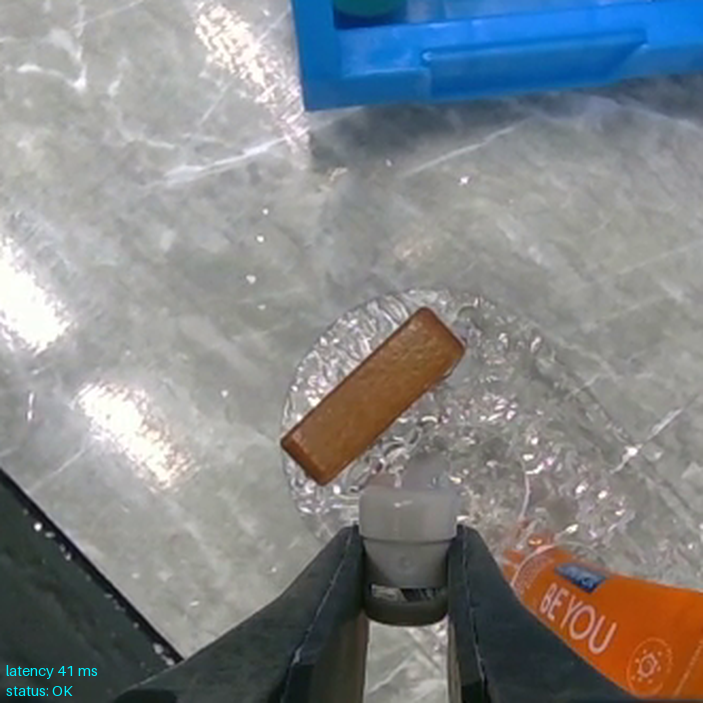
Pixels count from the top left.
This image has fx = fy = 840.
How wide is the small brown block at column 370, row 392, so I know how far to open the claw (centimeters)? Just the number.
1.8
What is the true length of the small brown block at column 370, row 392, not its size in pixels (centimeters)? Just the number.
5.9
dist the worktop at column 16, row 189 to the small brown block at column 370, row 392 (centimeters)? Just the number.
16.9
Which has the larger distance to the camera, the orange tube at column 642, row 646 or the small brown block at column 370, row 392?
small brown block
